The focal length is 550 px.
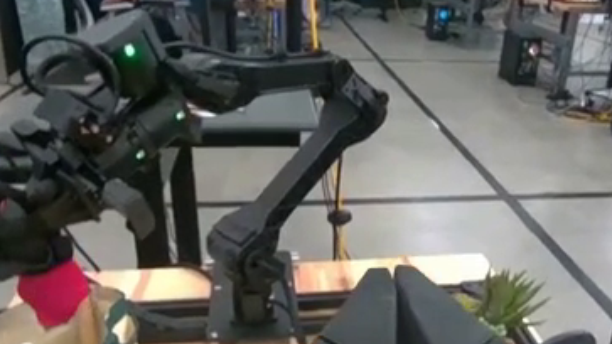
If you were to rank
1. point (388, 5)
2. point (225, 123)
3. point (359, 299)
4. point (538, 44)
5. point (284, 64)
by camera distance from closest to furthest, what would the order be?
point (359, 299) → point (284, 64) → point (225, 123) → point (538, 44) → point (388, 5)

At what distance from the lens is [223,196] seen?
10.084 ft

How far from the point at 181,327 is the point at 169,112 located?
1.064 ft

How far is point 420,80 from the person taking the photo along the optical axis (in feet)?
17.776

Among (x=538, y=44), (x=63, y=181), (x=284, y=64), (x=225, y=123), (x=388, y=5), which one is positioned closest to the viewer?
(x=63, y=181)

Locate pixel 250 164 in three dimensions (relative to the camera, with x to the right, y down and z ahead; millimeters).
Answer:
(-343, -45, 3477)

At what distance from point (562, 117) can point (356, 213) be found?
96.56 inches

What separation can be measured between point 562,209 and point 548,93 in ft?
7.702

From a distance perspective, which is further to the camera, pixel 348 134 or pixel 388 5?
pixel 388 5

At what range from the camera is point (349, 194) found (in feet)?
10.277

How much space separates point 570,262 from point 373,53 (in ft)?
13.991

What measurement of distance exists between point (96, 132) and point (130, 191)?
2.59 inches

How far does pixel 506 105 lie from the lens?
4.680m

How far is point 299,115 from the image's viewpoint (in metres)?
1.213

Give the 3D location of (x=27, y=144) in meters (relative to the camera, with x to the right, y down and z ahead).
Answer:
(-0.264, -0.026, 0.538)

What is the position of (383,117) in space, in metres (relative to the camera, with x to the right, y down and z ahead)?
(0.110, -0.077, 0.770)

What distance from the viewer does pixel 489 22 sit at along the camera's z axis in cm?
679.7

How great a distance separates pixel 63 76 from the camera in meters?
0.535

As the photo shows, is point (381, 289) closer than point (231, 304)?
Yes

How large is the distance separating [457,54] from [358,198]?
3.899 meters

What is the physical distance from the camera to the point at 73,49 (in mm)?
531

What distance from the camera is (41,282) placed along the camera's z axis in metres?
0.532

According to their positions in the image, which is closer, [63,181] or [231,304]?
[63,181]
